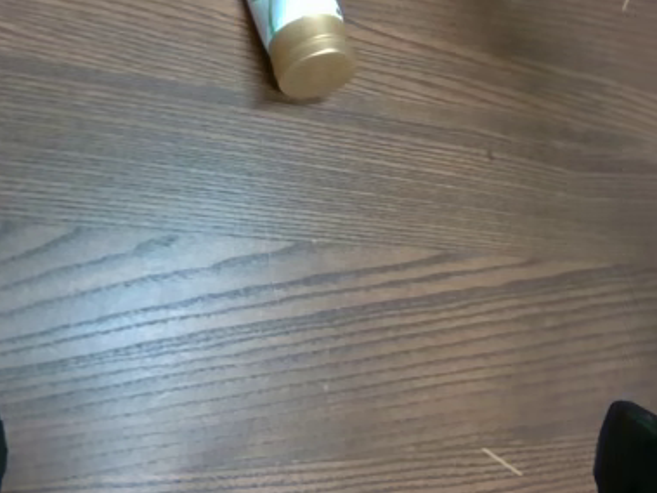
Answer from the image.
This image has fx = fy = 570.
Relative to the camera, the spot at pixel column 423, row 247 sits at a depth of 366 mm.
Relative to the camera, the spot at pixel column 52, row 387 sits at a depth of 255 mm.
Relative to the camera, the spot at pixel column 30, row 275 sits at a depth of 261 mm.
